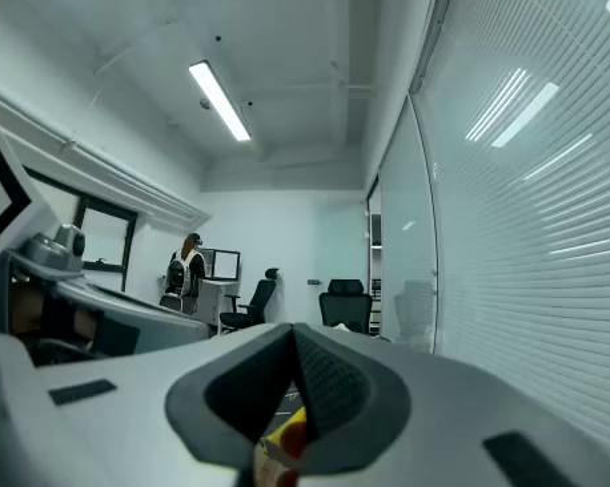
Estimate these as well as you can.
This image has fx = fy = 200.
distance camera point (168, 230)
3.0 metres
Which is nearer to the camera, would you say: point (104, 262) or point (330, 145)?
Point (104, 262)
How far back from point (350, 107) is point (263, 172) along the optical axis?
0.8 metres
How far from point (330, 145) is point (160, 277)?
3.8 metres
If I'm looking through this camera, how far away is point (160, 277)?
2.9 metres
